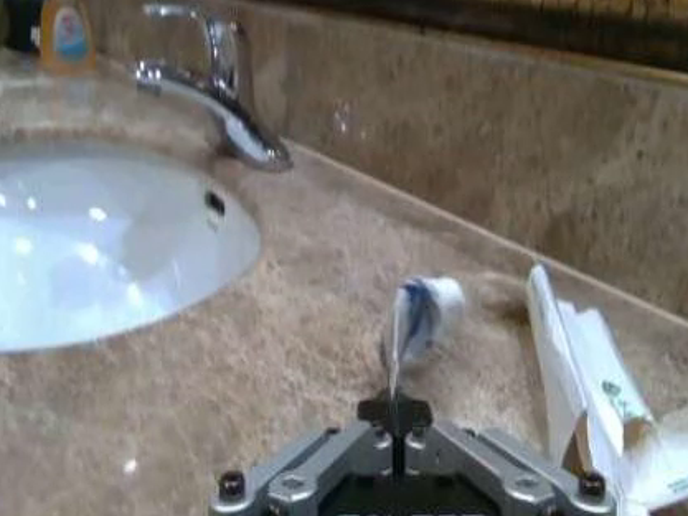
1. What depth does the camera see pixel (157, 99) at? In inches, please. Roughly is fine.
30
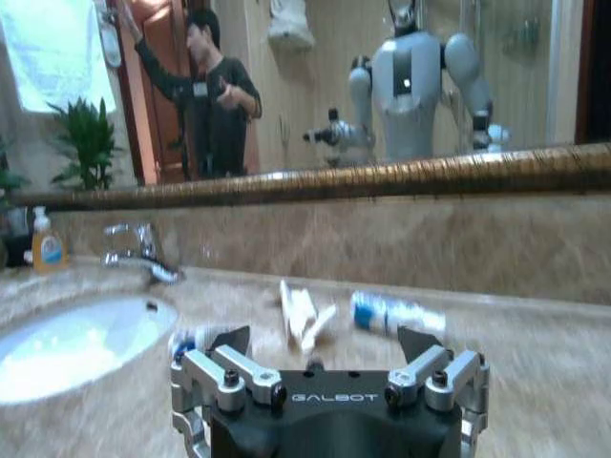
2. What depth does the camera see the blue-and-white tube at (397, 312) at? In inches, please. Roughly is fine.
18
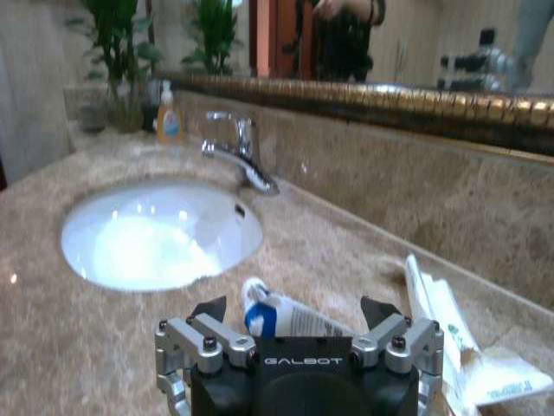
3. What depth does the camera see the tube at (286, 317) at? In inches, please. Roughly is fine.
10
